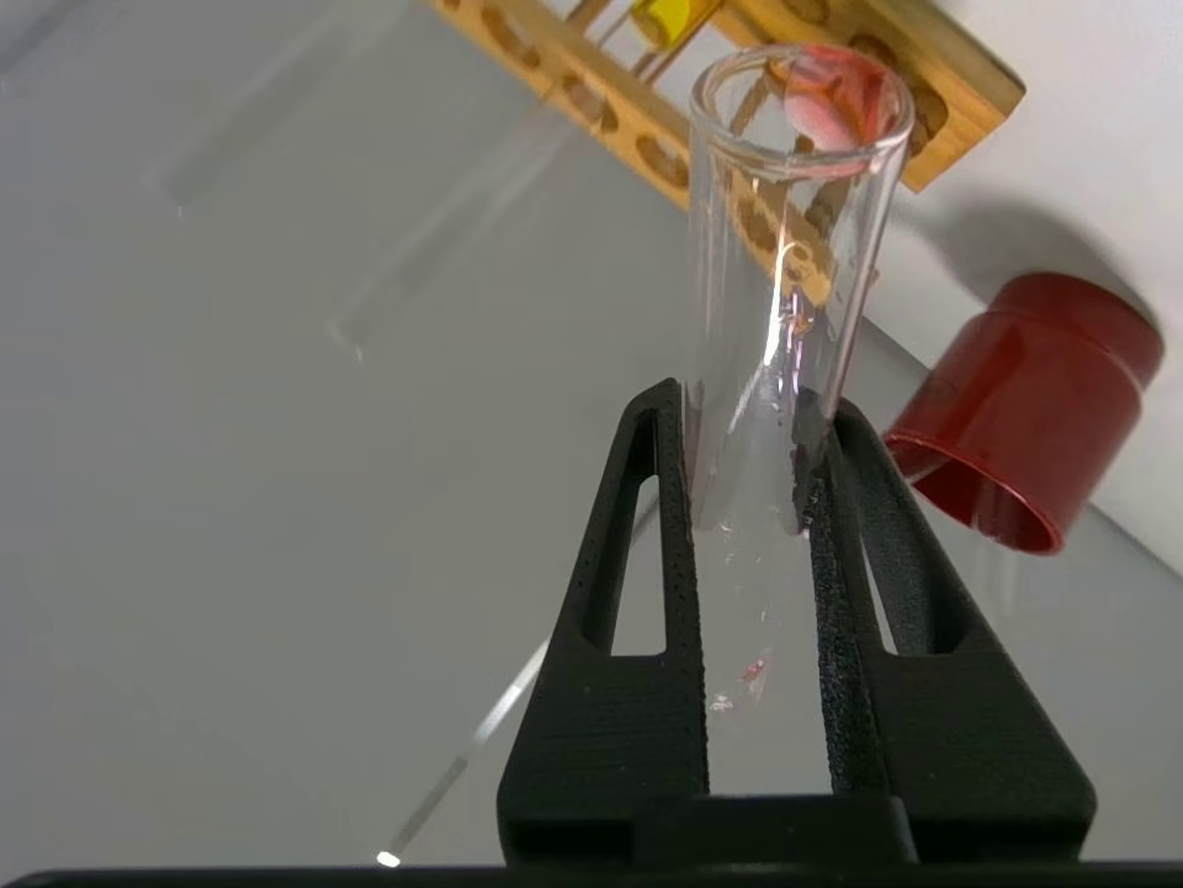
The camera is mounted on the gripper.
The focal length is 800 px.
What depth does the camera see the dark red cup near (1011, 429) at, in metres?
0.29 m
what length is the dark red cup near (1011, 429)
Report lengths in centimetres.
11 cm
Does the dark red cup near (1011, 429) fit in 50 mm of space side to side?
no
